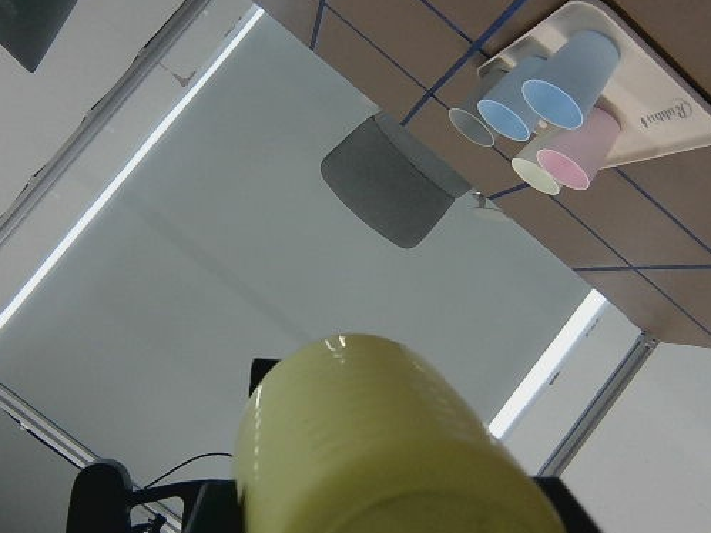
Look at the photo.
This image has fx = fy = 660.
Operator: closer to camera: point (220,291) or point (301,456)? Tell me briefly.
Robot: Point (301,456), I think.
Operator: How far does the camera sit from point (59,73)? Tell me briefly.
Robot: About 2.32 m from the camera.
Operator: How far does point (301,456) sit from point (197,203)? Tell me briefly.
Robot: About 2.35 m, straight-line.
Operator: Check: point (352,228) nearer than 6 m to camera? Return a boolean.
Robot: True
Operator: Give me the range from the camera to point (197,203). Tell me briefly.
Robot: Roughly 2.39 m.
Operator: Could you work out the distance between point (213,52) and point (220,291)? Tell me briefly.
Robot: About 0.87 m, straight-line.
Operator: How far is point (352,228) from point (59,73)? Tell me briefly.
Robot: Estimated: 1.18 m.
